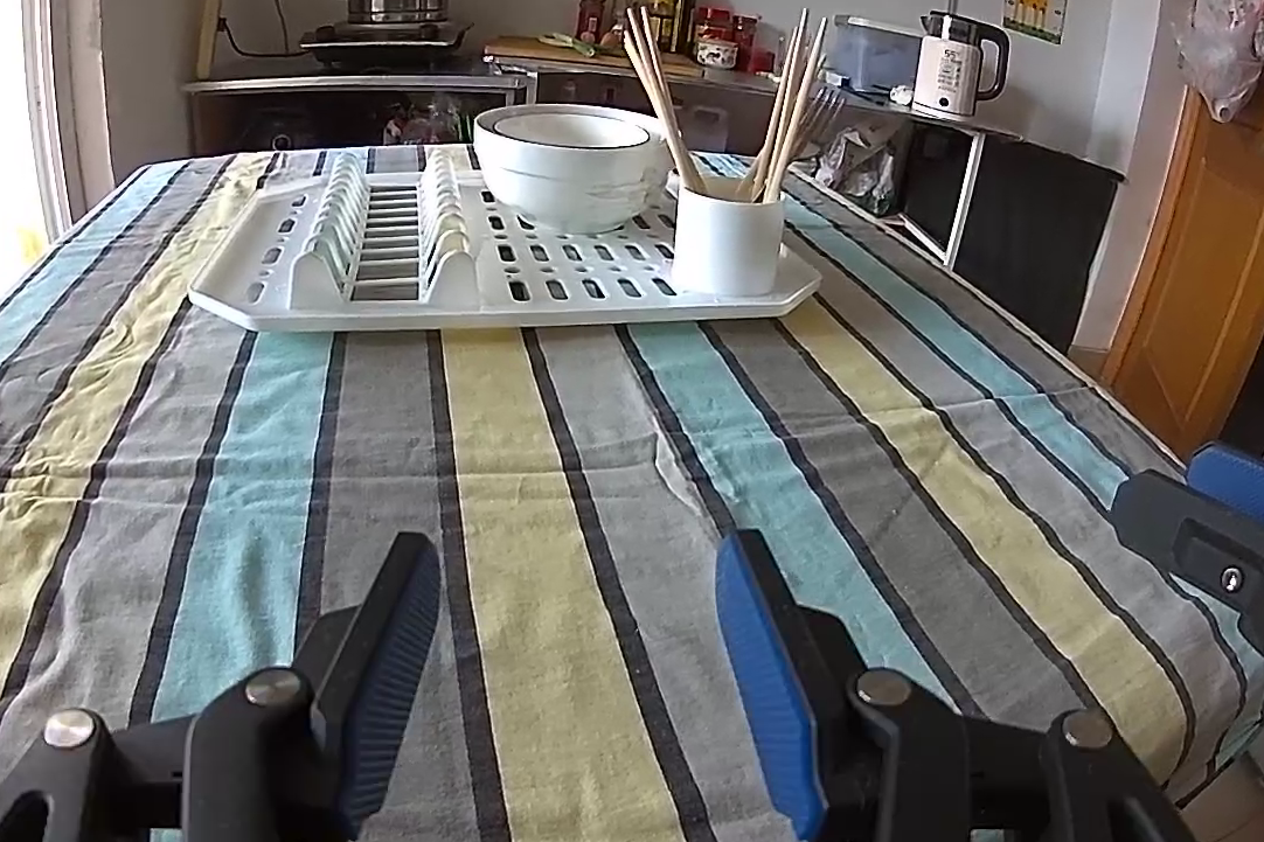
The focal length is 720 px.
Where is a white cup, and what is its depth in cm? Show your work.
Location: (723, 242)
Edges: (676, 234), (780, 241)
Size in the image = √((780 − 676)² + (241 − 234)²) = 104 px
Real size ≈ 6.5 cm
Depth = focal length × real size ÷ size in the image = 720 × 6.5 ÷ 104 = 45.0 cm
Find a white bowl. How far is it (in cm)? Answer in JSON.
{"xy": [574, 168], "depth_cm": 46.4}
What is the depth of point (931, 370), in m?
0.397
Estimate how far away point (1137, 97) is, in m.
1.513
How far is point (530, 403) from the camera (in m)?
0.334
